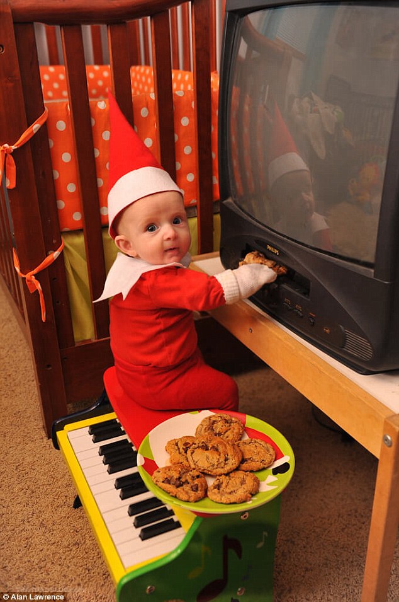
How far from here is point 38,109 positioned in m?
1.22

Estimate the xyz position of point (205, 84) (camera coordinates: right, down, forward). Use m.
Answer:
(0.01, -0.53, 1.37)

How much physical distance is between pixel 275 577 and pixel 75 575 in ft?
1.28

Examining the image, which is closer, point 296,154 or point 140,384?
point 296,154

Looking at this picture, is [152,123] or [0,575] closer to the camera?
[0,575]

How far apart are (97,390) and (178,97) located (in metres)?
0.80

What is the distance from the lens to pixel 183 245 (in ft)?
3.60

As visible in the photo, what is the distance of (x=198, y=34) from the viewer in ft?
4.36

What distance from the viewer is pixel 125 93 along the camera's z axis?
4.27 ft

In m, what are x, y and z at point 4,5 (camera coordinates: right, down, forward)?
(-0.39, -0.59, 1.11)

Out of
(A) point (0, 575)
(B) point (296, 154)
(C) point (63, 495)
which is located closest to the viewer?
(B) point (296, 154)

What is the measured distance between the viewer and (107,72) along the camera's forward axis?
92.8 inches

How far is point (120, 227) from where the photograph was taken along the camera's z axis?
1.10 meters

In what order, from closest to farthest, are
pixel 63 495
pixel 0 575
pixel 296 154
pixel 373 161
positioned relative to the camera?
pixel 373 161
pixel 296 154
pixel 0 575
pixel 63 495

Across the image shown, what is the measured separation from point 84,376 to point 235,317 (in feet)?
1.73

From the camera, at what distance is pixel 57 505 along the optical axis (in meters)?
1.25

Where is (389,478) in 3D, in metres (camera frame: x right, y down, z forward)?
(0.27, 0.25, 0.78)

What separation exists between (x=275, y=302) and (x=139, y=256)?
11.2 inches

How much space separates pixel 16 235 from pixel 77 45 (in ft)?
1.45

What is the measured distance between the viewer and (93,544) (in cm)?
115

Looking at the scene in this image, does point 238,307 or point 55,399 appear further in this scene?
point 55,399

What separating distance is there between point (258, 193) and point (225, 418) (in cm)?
43

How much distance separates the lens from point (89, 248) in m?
1.37
